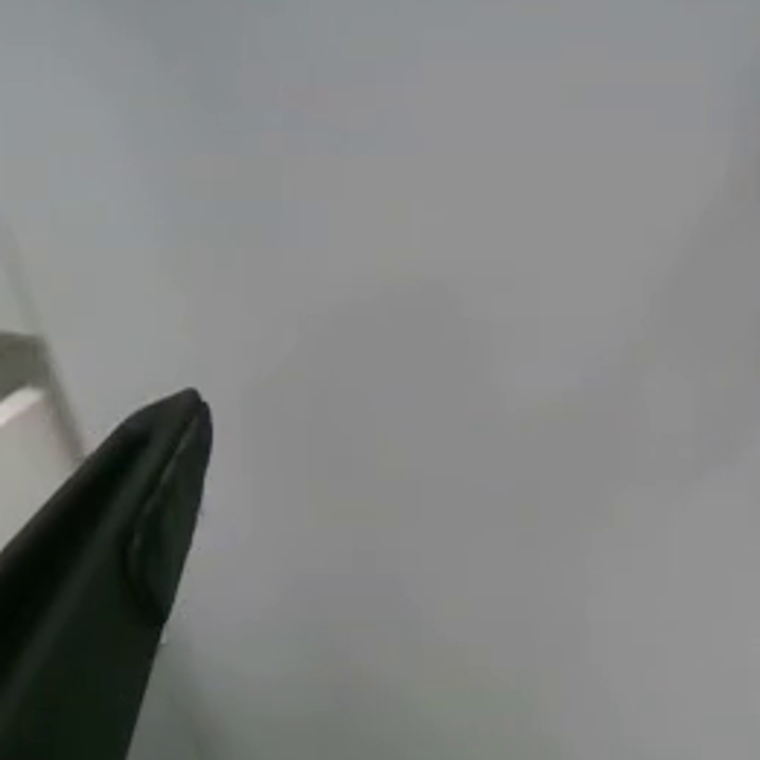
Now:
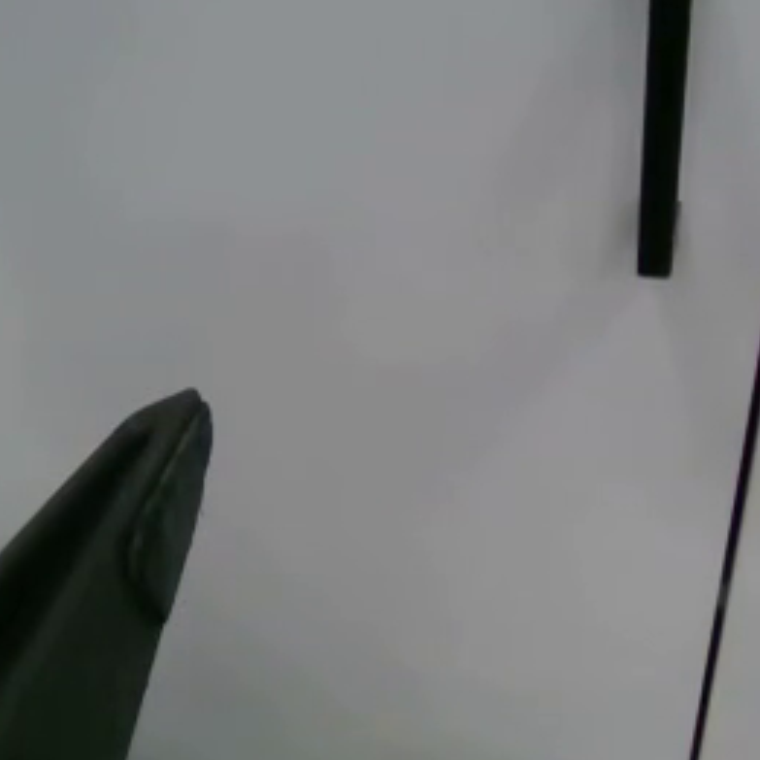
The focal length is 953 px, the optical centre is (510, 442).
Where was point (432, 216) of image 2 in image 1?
[603, 306]
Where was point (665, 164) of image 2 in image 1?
out of view
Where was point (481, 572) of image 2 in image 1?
[625, 646]
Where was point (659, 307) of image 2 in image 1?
out of view
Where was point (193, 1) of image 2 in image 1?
[397, 106]
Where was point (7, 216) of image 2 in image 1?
[214, 289]
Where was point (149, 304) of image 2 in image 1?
[332, 372]
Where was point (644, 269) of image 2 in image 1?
out of view
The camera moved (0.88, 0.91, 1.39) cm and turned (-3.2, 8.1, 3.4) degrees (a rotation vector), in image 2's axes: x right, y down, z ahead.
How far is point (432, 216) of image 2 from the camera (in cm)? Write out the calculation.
In image 1: (603, 306)
Lens distortion: small
Without the rotation = (603, 306) rotated by (3.2, -8.1, -3.4) degrees = (458, 250)
Shift in y = 250 - 216 = 34 px
Pixels from centre = 250 - 442 = -192 px
Depth = (focal length * move down - pixels from centre * move ahead) / shift = (953 * 0.91 - (-192) * 1.39) / 34 = (867.23 - (-266.88)) / 34 = 1134.11 / 34 = 33.4 cm
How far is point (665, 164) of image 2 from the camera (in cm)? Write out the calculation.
In image 1: out of view, so can't triangulate
Estimated depth: about 27.3 cm
